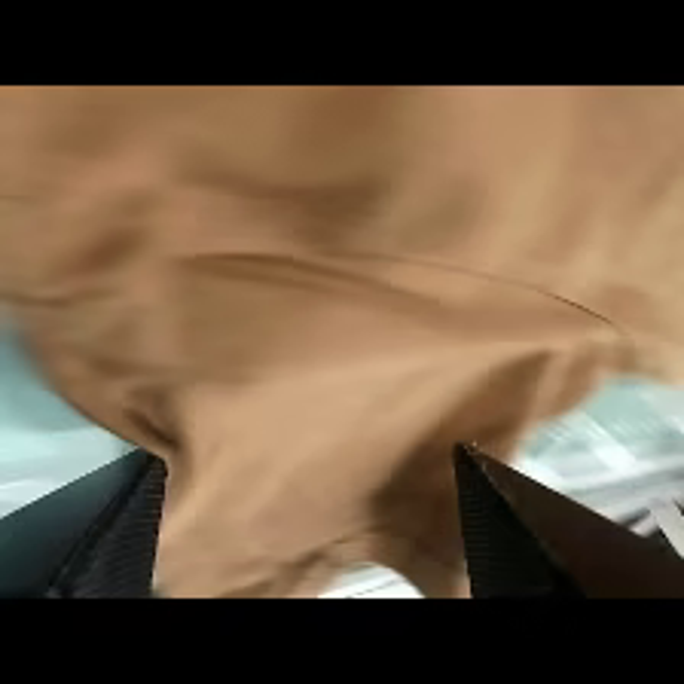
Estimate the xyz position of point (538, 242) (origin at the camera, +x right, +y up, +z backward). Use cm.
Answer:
(6.2, 3.1, -20.7)

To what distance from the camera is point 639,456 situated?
1.344 feet

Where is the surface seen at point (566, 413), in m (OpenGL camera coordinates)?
(0.105, -0.025, -0.310)

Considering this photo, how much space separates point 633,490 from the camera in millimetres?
458

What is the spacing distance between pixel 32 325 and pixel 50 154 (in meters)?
0.040

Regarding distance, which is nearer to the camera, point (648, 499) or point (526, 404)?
point (526, 404)

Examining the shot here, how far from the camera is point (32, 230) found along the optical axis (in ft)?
0.455

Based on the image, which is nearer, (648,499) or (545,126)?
(545,126)

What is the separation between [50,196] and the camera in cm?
13.5

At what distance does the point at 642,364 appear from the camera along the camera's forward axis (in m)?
0.309

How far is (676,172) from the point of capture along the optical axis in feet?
0.692

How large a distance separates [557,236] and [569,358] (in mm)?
78

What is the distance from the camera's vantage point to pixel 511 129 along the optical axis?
169mm

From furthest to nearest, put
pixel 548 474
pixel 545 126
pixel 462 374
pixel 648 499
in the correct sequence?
pixel 648 499
pixel 548 474
pixel 462 374
pixel 545 126

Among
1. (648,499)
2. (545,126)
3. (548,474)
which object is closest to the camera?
(545,126)

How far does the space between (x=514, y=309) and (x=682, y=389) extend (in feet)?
0.565

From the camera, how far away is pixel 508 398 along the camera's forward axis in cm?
27.4

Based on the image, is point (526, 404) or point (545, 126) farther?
point (526, 404)

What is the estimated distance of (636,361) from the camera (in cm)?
30.4

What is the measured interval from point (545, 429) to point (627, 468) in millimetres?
134

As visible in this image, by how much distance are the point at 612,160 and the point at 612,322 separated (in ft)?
0.294

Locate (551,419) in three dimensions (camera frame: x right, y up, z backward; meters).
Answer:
(0.097, -0.028, -0.306)

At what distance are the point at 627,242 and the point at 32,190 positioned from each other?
17.6 cm
